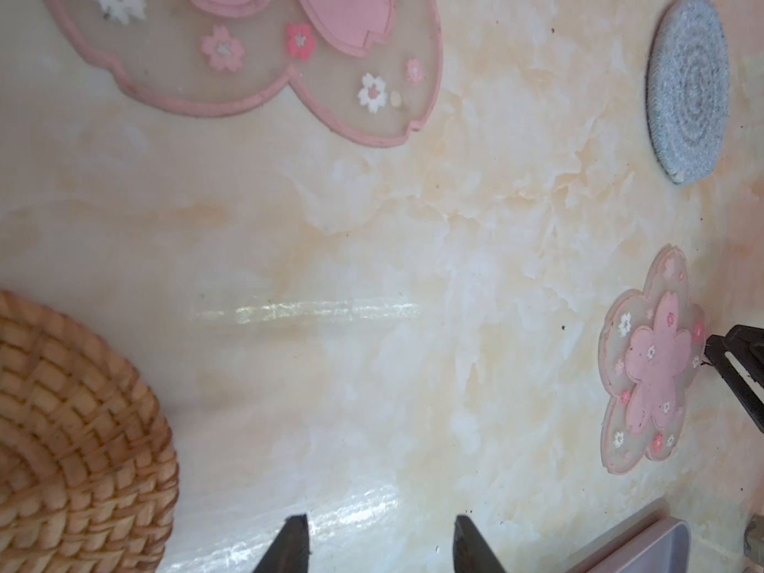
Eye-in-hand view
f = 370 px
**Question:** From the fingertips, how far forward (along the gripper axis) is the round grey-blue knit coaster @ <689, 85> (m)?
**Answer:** About 0.210 m.

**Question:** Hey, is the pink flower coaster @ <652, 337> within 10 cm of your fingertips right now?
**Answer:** No.

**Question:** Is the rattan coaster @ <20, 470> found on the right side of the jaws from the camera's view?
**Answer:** No.

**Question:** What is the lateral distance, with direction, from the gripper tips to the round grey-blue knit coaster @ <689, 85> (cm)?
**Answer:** Right: 20.2 cm.

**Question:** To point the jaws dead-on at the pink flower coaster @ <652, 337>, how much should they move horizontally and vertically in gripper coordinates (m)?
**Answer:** Right: 0.198 m, down: 0.039 m.

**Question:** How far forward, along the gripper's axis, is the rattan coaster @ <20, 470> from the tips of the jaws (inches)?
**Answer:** About 0.2 in.

